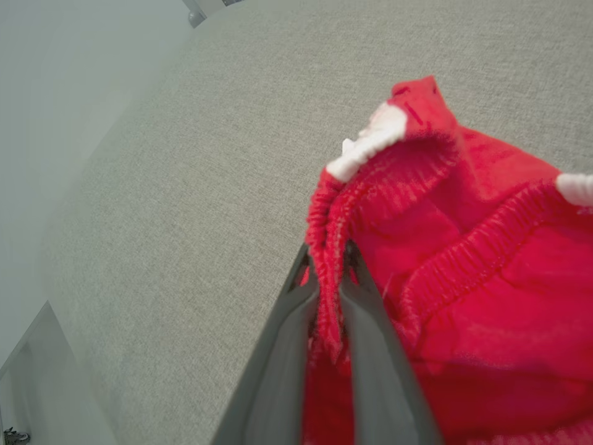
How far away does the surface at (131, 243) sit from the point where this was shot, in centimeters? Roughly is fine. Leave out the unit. 28
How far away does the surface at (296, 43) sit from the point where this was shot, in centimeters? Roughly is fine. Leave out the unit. 29
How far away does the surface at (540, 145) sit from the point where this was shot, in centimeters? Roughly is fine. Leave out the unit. 14
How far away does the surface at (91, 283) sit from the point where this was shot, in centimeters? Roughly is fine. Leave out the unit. 30
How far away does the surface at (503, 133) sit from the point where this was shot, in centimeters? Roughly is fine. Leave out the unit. 16
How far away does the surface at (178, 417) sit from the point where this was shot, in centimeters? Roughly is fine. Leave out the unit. 19
